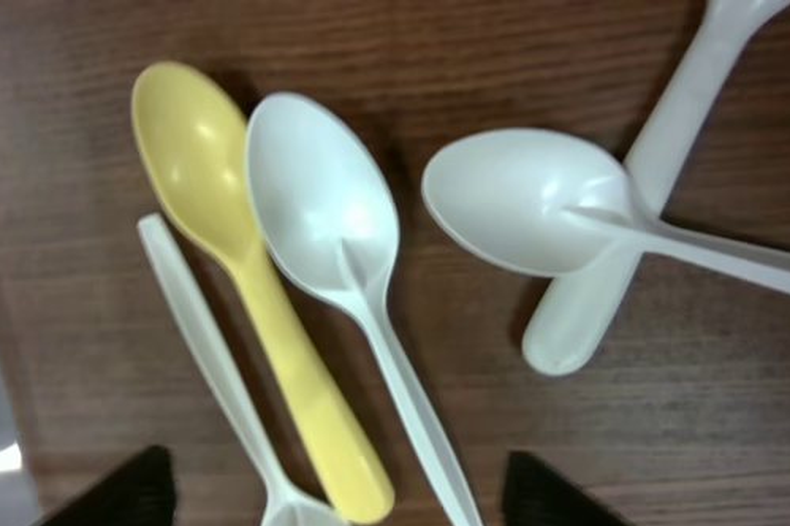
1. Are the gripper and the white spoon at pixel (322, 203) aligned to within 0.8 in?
no
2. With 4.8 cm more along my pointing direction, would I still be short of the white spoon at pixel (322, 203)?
yes
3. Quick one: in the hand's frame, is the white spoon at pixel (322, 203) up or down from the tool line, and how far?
1.3 in up
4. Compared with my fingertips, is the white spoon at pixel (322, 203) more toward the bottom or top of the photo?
top
